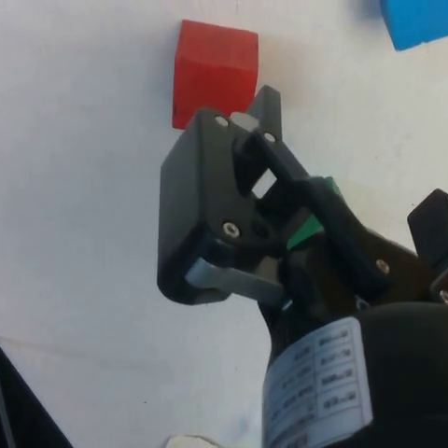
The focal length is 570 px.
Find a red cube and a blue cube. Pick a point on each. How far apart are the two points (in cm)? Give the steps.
Red cube: pixel (216, 77), depth ≈ 34.0 cm
Blue cube: pixel (416, 22), depth ≈ 31.8 cm
Gap in the image plane ≈ 11.7 cm
Depth gap = 34.0 - 31.8 = 2.2 cm
Distance = sqrt(gap in the image plane^2 + depth gap^2) = sqrt(11.7^2 + 2.2^2) = 11.9 cm
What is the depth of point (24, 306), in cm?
56.1
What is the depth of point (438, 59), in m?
0.390
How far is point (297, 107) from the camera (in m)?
0.413
